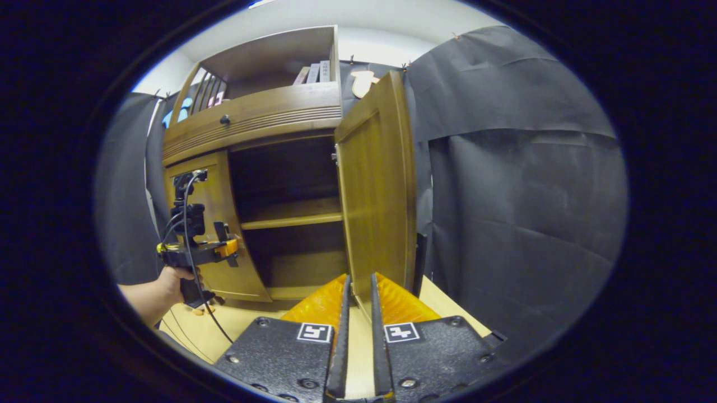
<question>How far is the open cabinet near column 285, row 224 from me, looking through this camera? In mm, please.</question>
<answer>Approximately 411 millimetres</answer>
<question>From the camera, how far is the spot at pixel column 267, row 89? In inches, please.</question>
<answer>Approximately 23.5 inches</answer>
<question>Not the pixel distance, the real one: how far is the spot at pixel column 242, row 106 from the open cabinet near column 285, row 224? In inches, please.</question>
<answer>Approximately 14.2 inches</answer>
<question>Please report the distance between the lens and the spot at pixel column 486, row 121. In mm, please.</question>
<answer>Approximately 481 millimetres</answer>
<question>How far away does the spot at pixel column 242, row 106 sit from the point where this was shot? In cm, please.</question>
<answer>Approximately 30.3 centimetres</answer>
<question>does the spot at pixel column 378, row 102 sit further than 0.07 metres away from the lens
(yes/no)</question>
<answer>Yes</answer>
